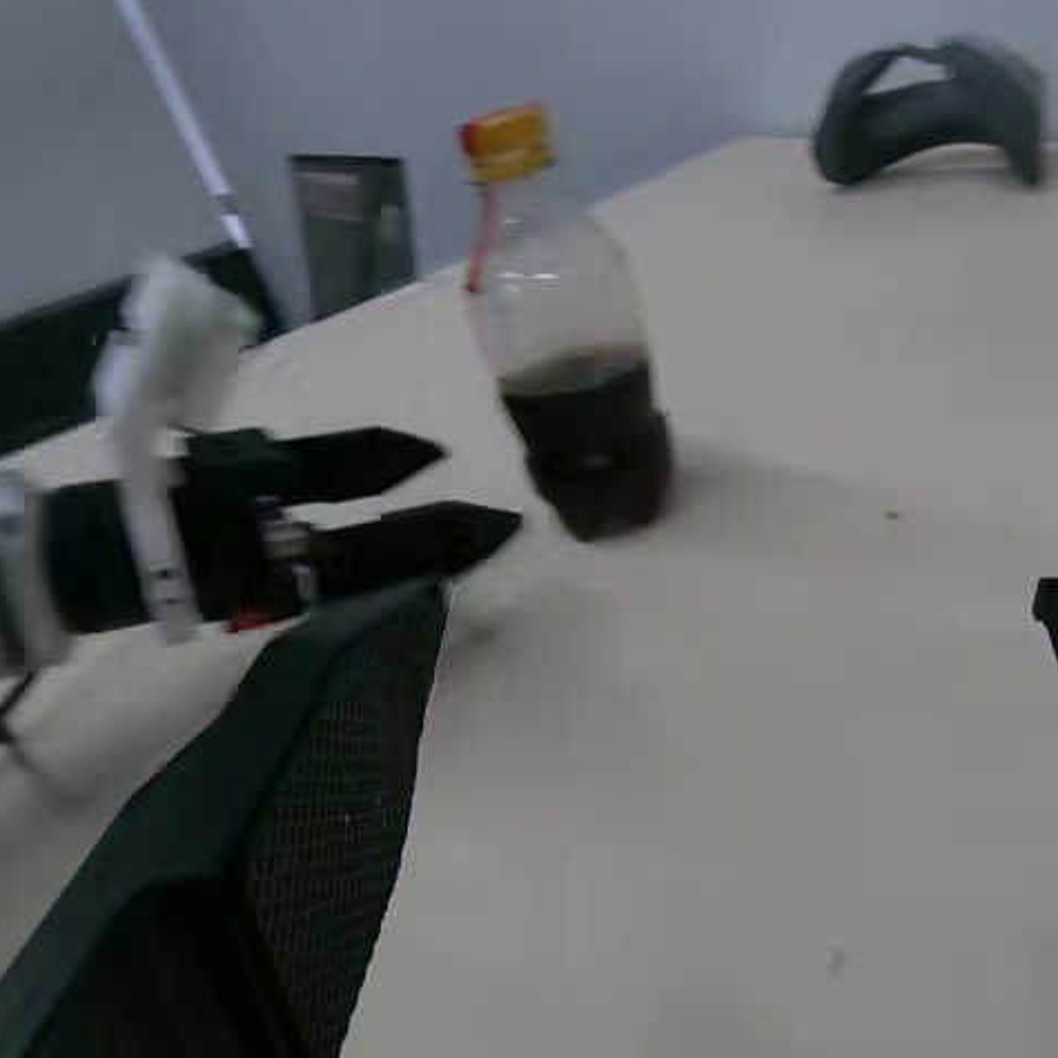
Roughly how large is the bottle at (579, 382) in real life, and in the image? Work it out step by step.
Real span ≈ 15.6 cm
Edges: (490, 112), (629, 531)
Span in pixels = √((629 − 490)² + (531 − 112)²) = 441 px
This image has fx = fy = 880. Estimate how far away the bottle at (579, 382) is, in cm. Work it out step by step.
Distance = focal length × real span ÷ span in pixels = 880 × 15.6 ÷ 441 = 31.1 cm
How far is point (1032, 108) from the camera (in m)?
0.49
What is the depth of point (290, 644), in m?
0.07
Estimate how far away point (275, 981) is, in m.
0.06
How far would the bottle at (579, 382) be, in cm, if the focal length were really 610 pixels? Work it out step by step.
Distance = focal length × real span ÷ span in pixels = 610 × 15.6 ÷ 441 = 21.6 cm
